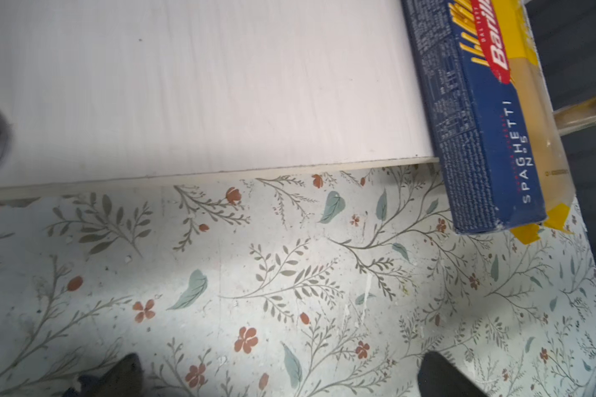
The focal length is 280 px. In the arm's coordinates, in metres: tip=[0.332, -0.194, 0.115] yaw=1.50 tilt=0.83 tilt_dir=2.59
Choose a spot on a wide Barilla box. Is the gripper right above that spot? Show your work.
Wide Barilla box: pixel (455, 8)
Going straight down, the gripper lands at: (206, 328)
Error right in the image ≈ 0.138 m
Error up in the image ≈ 0.202 m
Image right, in the arm's axes = (cos(yaw), sin(yaw)) = (cos(1.50), sin(1.50)) = (0.071, 0.997)
Image up, in the arm's axes = (-sin(yaw), cos(yaw)) = (-0.997, 0.071)
Move = error right × image right + error up × image up = 0.138 × (0.071, 0.997) + 0.202 × (-0.997, 0.071) = (-0.192, 0.152) m
Goal = tip + move = (0.332, -0.194) + (-0.192, 0.152) = (0.140, -0.042) m
Length of the move = √((-0.192)² + 0.152²) = 0.245 m
Lined up (within 0.02 m)? 0.245 ≥ 0.02, so no
